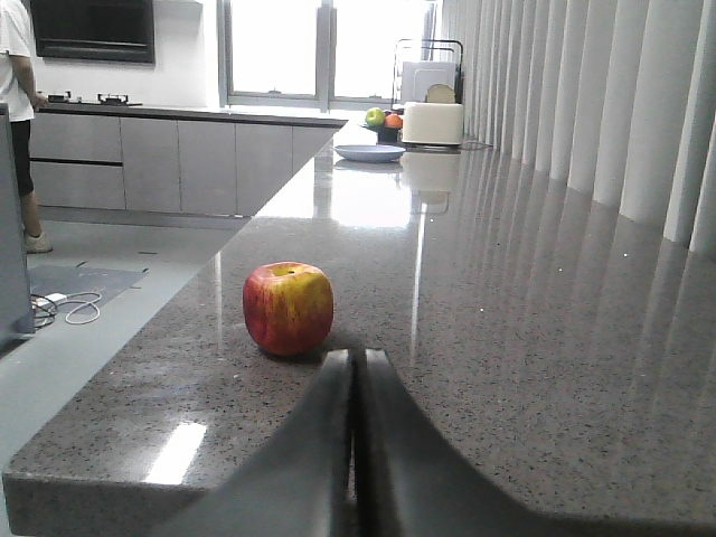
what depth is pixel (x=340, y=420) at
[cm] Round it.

Close to 9cm.

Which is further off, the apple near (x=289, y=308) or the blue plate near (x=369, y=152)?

I think the blue plate.

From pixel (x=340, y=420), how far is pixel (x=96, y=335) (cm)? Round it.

Approximately 264cm.

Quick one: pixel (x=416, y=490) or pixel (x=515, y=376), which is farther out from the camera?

Pixel (x=515, y=376) is more distant.

